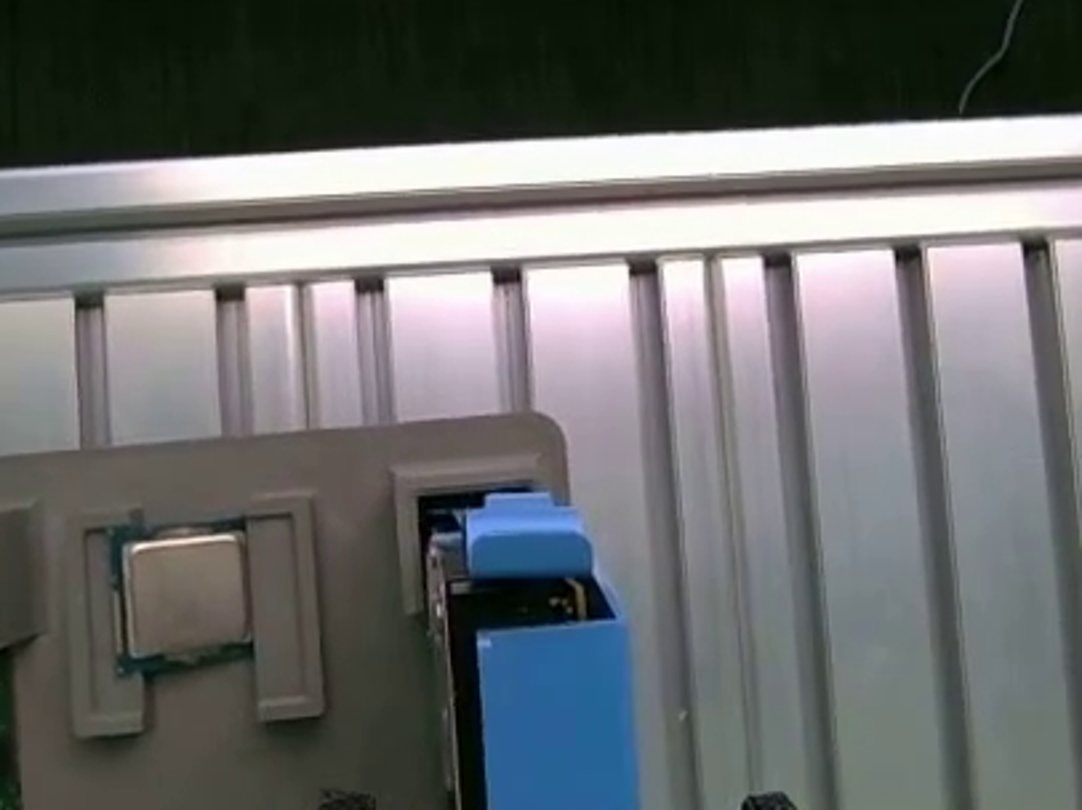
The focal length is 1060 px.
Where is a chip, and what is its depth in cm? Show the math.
Pixel: (182, 592)
Endpoints: (175, 529), (188, 667)
Size in the image = √((188 - 175)² + (667 - 529)²) = 139 px
Real size ≈ 3.7 cm
Distance from the camera = focal length × real size / size in the image = 1060 × 3.7 / 139 = 28.2 cm
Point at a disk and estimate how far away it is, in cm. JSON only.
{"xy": [542, 726], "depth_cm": 13.9}
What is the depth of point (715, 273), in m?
0.31
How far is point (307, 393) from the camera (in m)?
0.30
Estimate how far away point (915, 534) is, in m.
0.30
